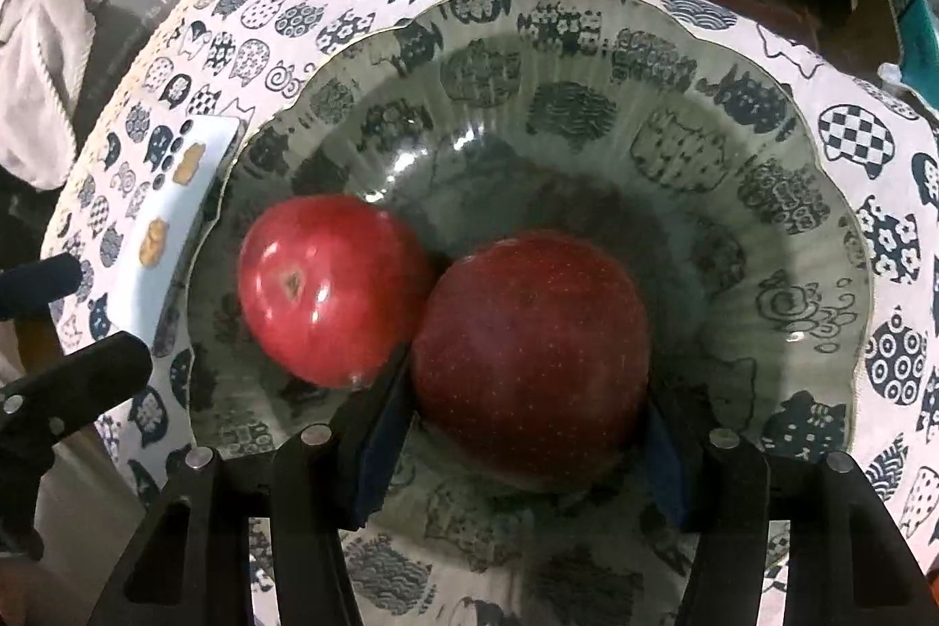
What's the actual width across the dark apple at (530, 355)? Roughly is fine. Reply in plain English.
The dark apple at (530, 355) measures 6cm across.
Find the depth of the bowl. Roughly is fine. Reply in plain English.
The depth of the bowl is 15cm.
Which is nearer to the camera, would you say: the dark apple at (530, 355) or the shiny apple at (326, 287)? Reply in plain English.
Looking at the dark apple at (530, 355) and the shiny apple at (326, 287), what sits nearer the lens is the dark apple.
